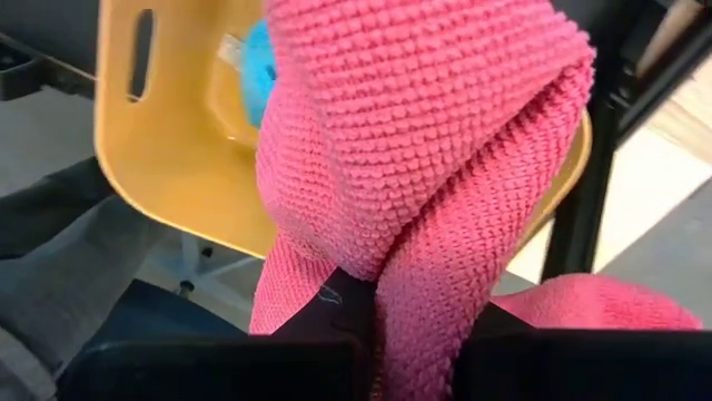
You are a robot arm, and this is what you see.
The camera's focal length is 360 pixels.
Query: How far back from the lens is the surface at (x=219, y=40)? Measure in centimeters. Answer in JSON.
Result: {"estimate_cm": 28.5}
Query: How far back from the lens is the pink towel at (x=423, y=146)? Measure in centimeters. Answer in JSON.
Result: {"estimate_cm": 6.5}
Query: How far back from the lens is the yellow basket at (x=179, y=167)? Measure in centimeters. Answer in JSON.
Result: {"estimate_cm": 26.5}
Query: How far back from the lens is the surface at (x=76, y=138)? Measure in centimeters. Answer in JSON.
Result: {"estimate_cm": 118.7}
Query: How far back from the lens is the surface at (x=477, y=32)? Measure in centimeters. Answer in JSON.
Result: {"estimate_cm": 6.0}
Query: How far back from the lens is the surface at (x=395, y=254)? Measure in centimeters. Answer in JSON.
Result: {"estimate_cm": 7.6}
